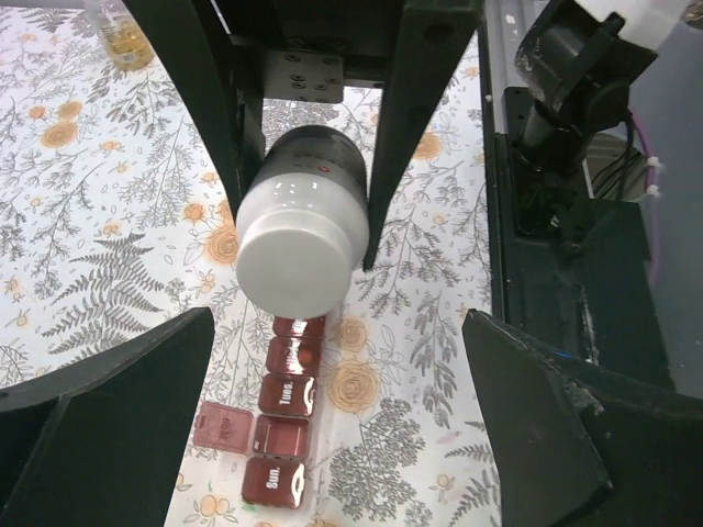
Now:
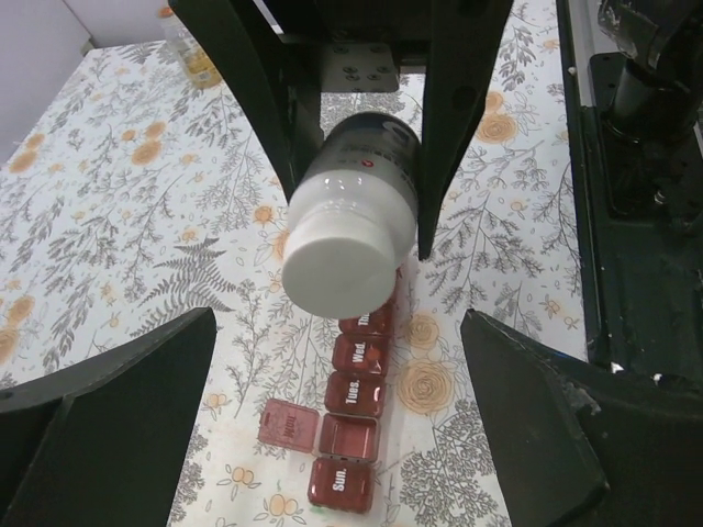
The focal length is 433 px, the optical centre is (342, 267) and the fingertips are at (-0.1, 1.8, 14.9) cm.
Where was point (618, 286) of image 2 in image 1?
[520, 296]
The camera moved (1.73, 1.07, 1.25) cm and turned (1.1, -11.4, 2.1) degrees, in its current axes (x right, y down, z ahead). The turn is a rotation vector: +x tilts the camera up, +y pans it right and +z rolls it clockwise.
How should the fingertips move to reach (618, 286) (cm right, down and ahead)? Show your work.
Match in image 1: (520, 296)
Lens distortion: small, but the shift is too small to rely on once the turn is undone
Depth ≈ 31.1 cm
Right of the camera ≈ 20.1 cm
Down from the camera ≈ 1.4 cm
From the fingertips = (right, down, depth) − fingertips = (20.1, 1.4, 31.1) − (-0.1, 1.8, 14.9) = (20.2, -0.4, 16.2) cm
Between the fingers? no
